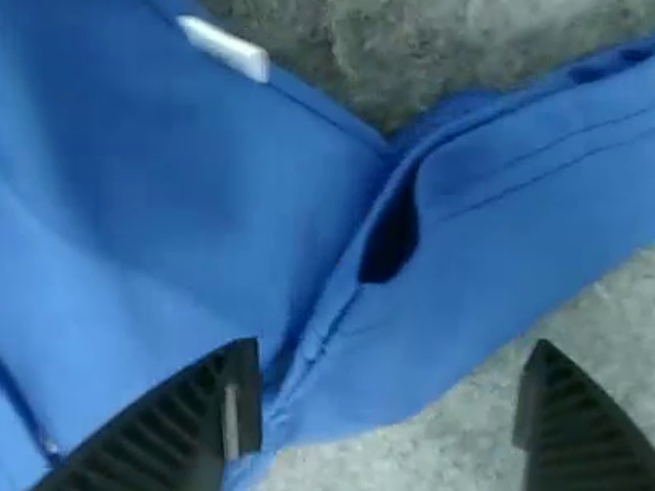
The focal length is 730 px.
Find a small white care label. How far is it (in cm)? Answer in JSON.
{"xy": [239, 54], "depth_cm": 16.4}
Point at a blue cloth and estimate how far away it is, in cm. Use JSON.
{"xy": [137, 205], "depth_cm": 16.6}
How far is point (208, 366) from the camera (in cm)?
12.2
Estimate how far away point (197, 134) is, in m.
0.162
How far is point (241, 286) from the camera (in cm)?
17.4
